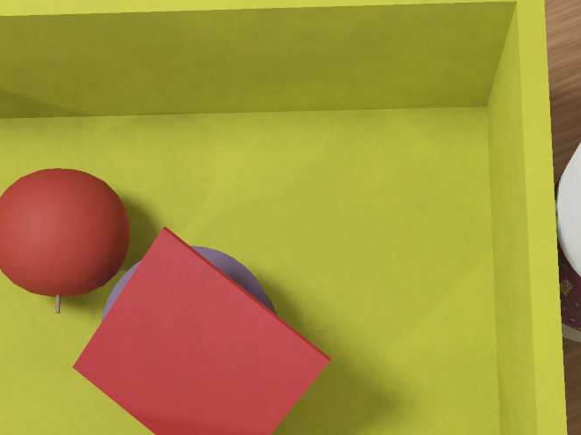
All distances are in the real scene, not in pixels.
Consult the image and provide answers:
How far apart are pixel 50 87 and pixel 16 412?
195mm

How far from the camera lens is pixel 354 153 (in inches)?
28.83

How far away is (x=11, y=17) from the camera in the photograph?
0.589 metres

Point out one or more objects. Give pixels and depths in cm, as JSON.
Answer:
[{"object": "tile", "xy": [198, 359], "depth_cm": 63.1}]

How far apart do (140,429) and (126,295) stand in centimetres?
11.0

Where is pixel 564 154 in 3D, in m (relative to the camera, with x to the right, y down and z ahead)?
(0.168, -0.039, 0.725)

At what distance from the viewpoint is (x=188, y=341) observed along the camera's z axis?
63.0 cm

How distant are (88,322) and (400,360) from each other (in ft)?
0.623

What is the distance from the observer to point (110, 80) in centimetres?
68.3

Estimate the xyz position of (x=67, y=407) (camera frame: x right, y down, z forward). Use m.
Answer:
(-0.133, 0.114, 0.712)

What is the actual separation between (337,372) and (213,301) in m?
0.121

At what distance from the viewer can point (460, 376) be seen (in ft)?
2.291

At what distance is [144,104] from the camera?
2.383 feet

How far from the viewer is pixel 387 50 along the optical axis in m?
0.636

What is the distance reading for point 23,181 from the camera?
26.52 inches
